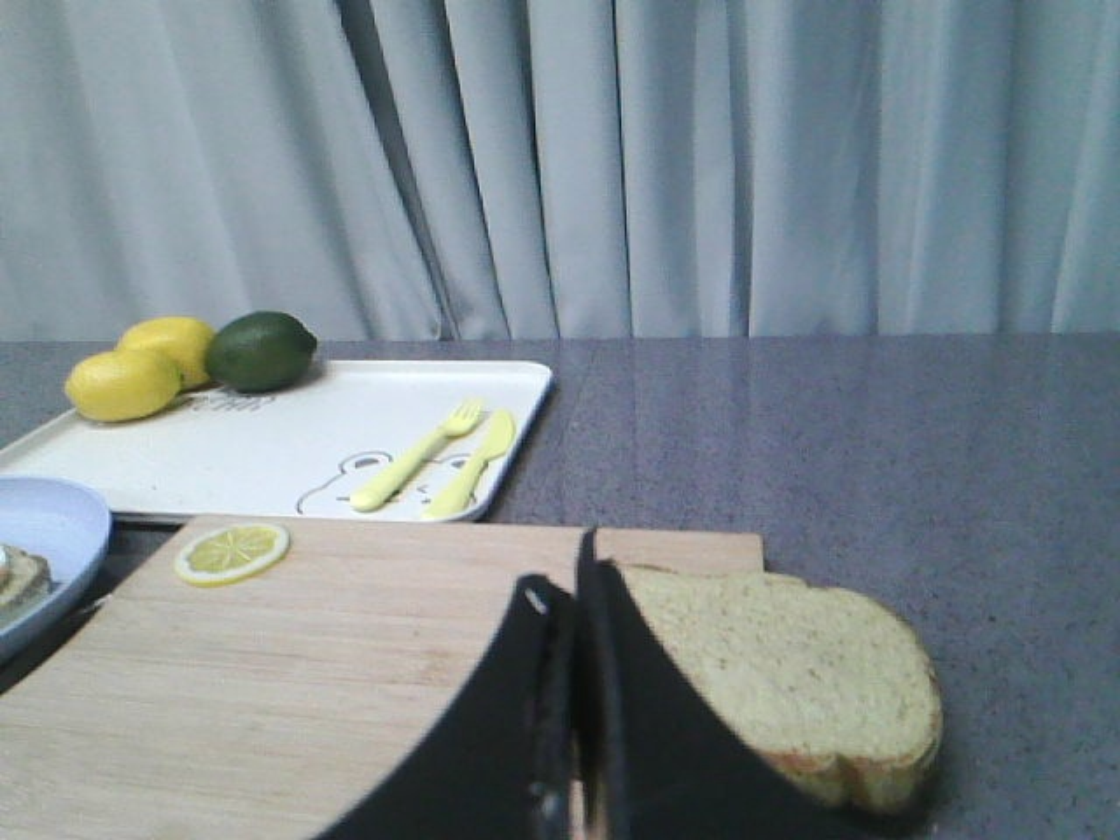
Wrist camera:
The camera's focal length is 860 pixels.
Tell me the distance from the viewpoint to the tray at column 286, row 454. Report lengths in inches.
24.3 inches
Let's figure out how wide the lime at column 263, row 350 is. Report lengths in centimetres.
8.5 centimetres
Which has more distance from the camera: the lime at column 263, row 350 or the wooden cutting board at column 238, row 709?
The lime
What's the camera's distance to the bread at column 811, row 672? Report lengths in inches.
13.0 inches
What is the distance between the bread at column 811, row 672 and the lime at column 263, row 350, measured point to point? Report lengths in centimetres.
52.3 centimetres
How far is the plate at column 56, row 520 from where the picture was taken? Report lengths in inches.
20.8 inches
